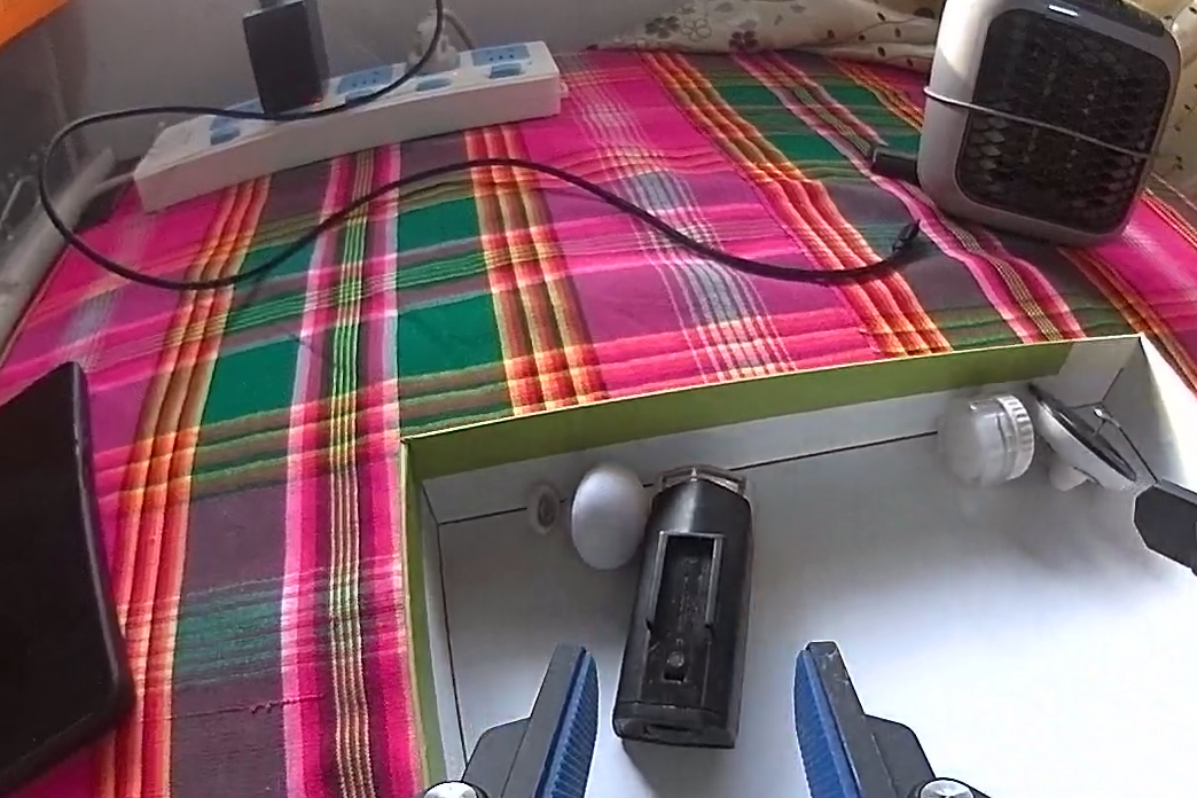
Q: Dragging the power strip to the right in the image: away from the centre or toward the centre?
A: Toward the centre.
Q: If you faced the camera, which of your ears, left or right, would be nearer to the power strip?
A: Right.
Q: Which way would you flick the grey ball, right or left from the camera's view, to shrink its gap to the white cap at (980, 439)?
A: Right.
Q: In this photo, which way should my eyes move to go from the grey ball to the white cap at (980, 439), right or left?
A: Right.
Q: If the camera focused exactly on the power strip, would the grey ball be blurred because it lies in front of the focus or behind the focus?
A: In front of the focus.
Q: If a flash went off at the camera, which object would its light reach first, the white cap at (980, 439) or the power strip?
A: The white cap.
